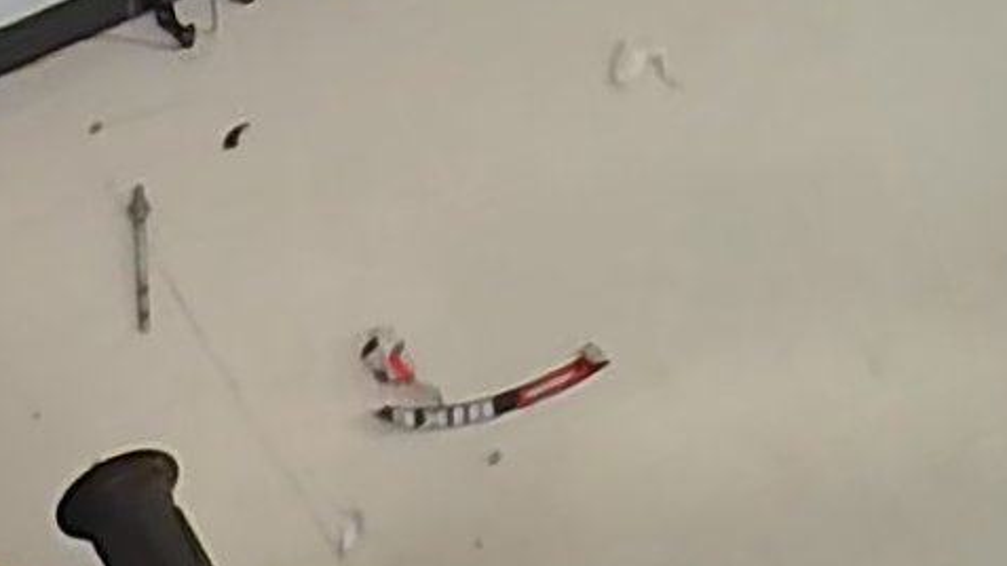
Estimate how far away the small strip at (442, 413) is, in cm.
102.4
